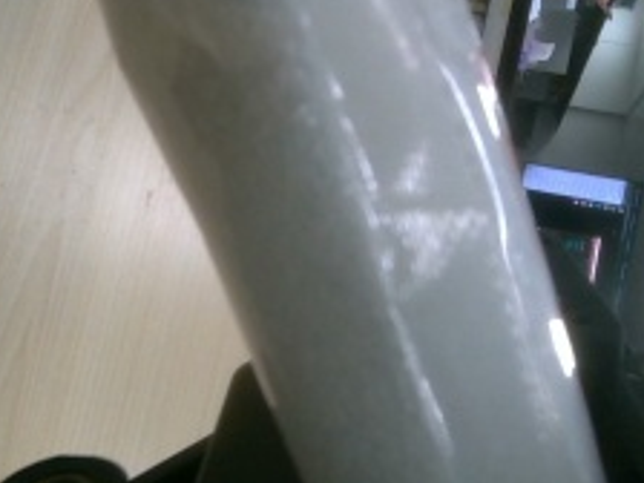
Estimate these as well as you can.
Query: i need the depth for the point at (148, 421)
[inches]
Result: Approximately 25.1 in.
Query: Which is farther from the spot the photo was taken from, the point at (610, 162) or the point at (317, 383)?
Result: The point at (610, 162).
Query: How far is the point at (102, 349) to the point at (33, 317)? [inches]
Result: Approximately 4.8 in.
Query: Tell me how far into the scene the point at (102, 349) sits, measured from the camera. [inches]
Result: Approximately 21.0 in.
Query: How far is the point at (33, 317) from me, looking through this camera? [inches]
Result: Approximately 16.5 in.
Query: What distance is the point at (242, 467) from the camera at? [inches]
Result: Approximately 2.6 in.
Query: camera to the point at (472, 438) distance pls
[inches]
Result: Approximately 2.4 in.
